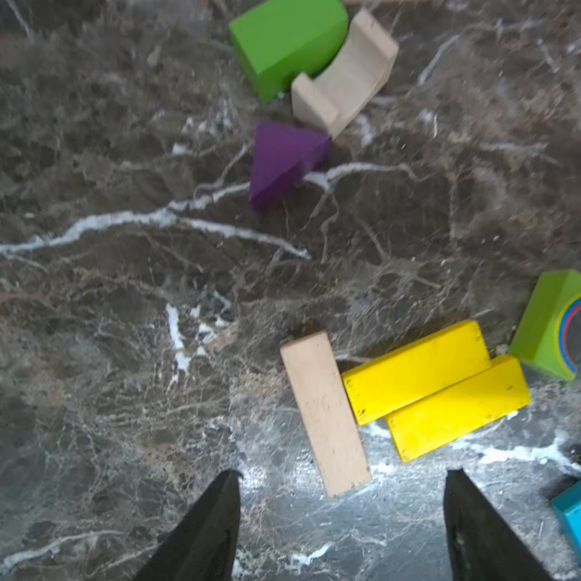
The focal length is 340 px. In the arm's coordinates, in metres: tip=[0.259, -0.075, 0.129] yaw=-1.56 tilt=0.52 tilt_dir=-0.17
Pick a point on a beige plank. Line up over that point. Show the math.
Beige plank: at (325, 413)
Spot straight below the gripper: (323, 397)
Gap right in the image: about 0.001 m
Gap up in the image: about -0.009 m
Image right, in the arm's axes = (cos(yaw), sin(yaw)) = (cos(-1.56), sin(-1.56)) = (0.011, -1.000)
Image up, in the arm's axes = (-sin(yaw), cos(yaw)) = (1.000, 0.011)
Move = gap right * image right + gap up * image up = 0.001 * (0.011, -1.000) + (-0.009) * (1.000, 0.011) = (-0.009, -0.001) m
Target = tip + move = (0.259, -0.075) + (-0.009, -0.001) = (0.250, -0.076) m
Distance to move = sqrt((-0.009)^2 + (-0.001)^2) = 0.009 m
Lined up to begin with (within 0.02 m)? 0.009 < 0.02, so yes
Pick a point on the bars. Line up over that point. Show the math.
Bars: at (415, 371)
Spot straight below the gripper: (323, 397)
Gap right in the image: about 0.056 m
Gap up in the image: about 0.013 m
Image right, in the arm's axes = (cos(yaw), sin(yaw)) = (cos(-1.56), sin(-1.56)) = (0.011, -1.000)
Image up, in the arm's axes = (-sin(yaw), cos(yaw)) = (1.000, 0.011)
Move = gap right * image right + gap up * image up = 0.056 * (0.011, -1.000) + 0.013 * (1.000, 0.011) = (0.014, -0.056) m
Target = tip + move = (0.259, -0.075) + (0.014, -0.056) = (0.273, -0.131) m
Distance to move = sqrt(0.014^2 + (-0.056)^2) = 0.058 m
Lined up to begin with (within 0.02 m)? 0.058 >= 0.02, so no
